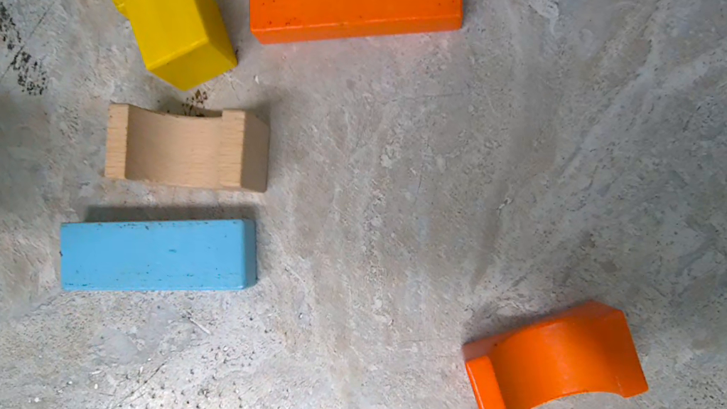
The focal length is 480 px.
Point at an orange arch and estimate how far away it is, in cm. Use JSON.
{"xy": [566, 355], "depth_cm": 19.2}
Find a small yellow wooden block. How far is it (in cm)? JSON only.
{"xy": [173, 11], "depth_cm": 19.3}
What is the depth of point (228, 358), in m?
0.22
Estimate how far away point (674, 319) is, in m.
0.20
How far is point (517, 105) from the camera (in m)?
0.21
